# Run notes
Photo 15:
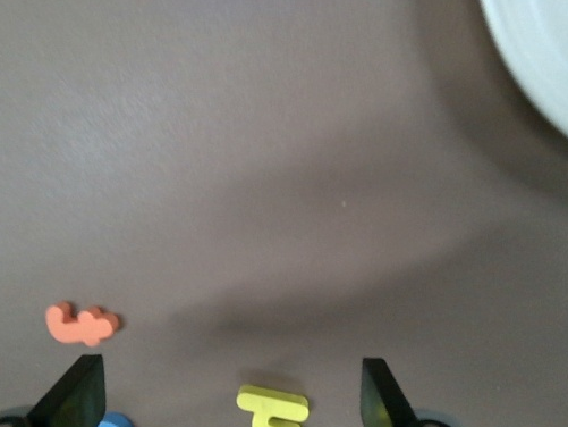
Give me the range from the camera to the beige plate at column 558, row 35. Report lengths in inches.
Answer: roughly 6.9in
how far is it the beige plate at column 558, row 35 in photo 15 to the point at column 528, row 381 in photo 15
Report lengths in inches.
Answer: roughly 5.9in
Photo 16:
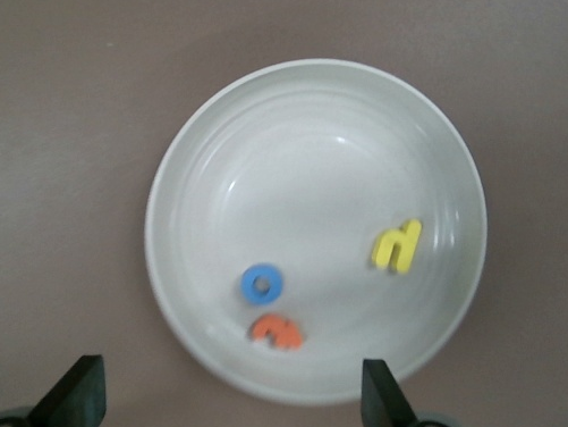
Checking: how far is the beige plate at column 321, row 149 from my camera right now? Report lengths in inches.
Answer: roughly 10.6in
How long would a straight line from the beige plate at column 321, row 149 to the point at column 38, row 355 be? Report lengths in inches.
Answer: roughly 8.5in
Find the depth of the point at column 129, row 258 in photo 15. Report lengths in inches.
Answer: roughly 7.9in
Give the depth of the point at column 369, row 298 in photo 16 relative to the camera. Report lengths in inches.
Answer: roughly 11.1in
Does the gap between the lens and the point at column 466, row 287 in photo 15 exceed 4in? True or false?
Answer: true
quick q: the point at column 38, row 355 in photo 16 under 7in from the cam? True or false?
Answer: false
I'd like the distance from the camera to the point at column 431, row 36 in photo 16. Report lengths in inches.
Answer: roughly 10.8in
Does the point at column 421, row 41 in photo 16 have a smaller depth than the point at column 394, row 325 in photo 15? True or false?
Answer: false
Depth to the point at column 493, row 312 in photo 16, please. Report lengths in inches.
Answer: roughly 11.5in
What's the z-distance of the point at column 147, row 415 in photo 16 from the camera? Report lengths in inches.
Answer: roughly 10.9in
